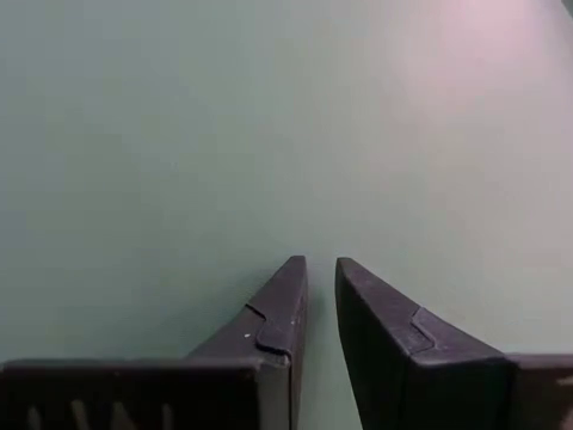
> Camera-wise, the spot at pixel (528, 59) or the spot at pixel (290, 152), which is closer? Answer in a sentence.
The spot at pixel (290, 152) is closer.
> Camera-wise, the spot at pixel (220, 293) or the spot at pixel (399, 75), which is closer? Answer in a sentence.
The spot at pixel (220, 293) is closer.
> Say the depth of the spot at pixel (309, 260). I need it in millimeters. Tell me briefly.
Looks like 111 millimetres.
> In this picture, how far from the camera is the spot at pixel (203, 170)? I need it in millimeters. Tell me briefly.
Around 110 millimetres.
> Can you tell how far the spot at pixel (375, 228) is from the camera? I need it in millimeters. Tell me briefly.
Close to 123 millimetres.
